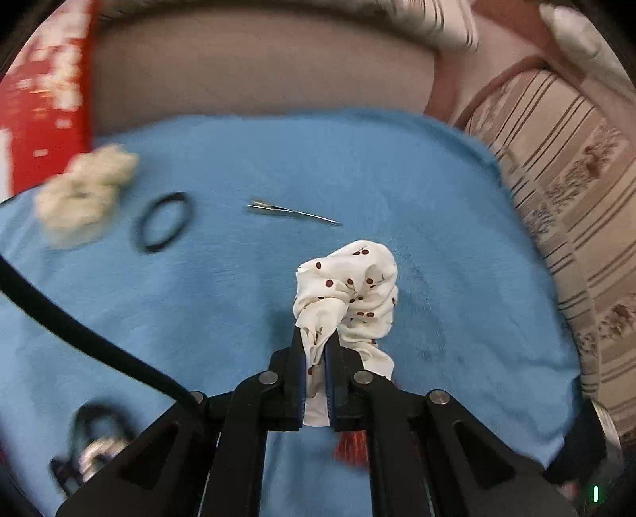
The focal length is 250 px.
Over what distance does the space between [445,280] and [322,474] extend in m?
0.199

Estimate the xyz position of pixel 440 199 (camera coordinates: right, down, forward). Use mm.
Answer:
(156, -85, 272)

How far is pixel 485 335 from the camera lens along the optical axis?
19.9 cm

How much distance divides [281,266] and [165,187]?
134 millimetres

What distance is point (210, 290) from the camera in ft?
0.517

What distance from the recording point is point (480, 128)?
36.0 cm

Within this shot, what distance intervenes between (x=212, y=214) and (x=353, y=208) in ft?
0.420

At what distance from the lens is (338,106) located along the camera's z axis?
1.049 feet

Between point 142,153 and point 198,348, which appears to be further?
point 142,153

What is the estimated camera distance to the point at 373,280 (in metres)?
0.121

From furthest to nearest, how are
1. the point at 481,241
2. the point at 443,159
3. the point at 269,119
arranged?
the point at 443,159, the point at 269,119, the point at 481,241

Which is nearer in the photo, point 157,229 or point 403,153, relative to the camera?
point 157,229

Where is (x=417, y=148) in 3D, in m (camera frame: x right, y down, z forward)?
(0.153, -0.179, 0.318)

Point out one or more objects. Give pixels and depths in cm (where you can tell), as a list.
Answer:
- metal hair clip [294,213]: 20.6 cm
- white cherry-print scrunchie [352,286]: 11.8 cm
- cream scrunchie [84,199]
- red flowered box [40,100]
- blue cloth [417,179]: 27.8 cm
- black hair tie [163,227]

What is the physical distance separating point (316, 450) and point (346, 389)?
102 millimetres

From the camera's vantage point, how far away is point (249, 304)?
162 mm

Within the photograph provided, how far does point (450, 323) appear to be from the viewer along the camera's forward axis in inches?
7.70

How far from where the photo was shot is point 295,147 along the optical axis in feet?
0.839
